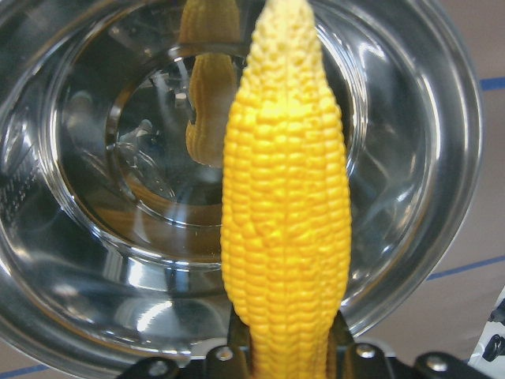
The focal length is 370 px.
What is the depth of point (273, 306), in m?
0.131
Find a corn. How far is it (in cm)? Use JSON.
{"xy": [286, 228], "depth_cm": 12.2}
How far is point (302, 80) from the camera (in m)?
0.109
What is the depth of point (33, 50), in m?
0.133
